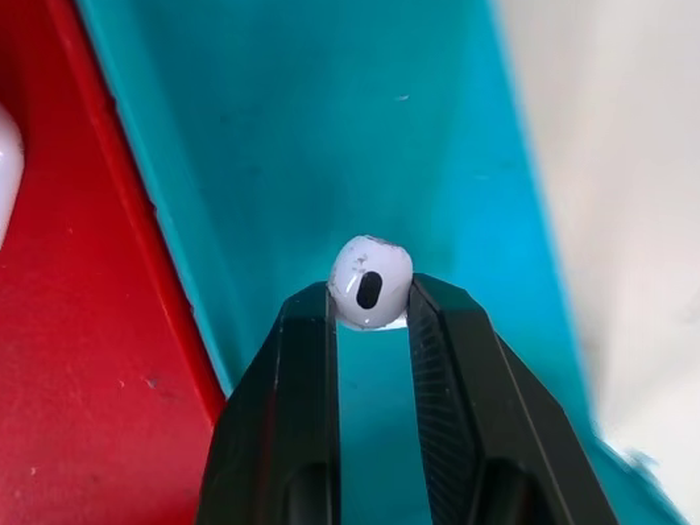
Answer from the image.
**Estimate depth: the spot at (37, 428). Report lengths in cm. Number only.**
12.9

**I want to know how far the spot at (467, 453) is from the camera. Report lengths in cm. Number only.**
6.2

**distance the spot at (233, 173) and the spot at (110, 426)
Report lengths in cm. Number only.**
7.3

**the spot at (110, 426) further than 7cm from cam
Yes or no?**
Yes.

